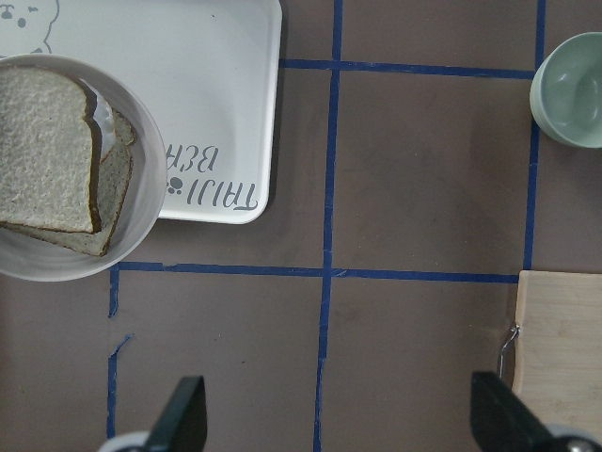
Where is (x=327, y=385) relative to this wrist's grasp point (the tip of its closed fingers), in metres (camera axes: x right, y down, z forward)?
(0.014, 0.132, 0.354)

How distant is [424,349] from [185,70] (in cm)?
42.5

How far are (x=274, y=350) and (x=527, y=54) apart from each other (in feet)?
1.481

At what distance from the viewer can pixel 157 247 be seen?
1.635 feet

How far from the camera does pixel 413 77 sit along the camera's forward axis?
1.632 feet

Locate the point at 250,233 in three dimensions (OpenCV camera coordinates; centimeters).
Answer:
(-6.4, 1.2, 50.2)

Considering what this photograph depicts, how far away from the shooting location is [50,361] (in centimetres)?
49.8

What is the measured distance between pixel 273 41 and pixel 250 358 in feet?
1.190

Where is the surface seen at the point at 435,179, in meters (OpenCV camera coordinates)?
(0.150, -0.051, 0.504)

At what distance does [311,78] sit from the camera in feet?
1.622

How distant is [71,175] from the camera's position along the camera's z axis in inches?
12.67

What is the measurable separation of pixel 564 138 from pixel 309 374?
1.262 feet

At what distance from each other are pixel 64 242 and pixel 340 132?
0.302m

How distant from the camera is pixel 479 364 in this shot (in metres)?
0.517

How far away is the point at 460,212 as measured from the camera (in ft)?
1.664

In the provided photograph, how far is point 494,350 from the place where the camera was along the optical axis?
51.6 centimetres

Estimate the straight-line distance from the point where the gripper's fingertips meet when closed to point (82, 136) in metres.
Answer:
0.268

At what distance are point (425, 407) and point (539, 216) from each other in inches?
10.35

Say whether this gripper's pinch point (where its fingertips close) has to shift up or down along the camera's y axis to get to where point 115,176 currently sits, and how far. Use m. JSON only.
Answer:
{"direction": "up", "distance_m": 0.097}

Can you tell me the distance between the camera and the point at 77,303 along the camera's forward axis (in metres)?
0.496

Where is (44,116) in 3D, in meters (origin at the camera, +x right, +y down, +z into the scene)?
(-0.192, -0.078, 0.318)

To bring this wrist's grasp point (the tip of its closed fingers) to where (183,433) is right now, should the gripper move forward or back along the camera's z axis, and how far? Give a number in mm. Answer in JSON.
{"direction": "back", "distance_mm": 40}
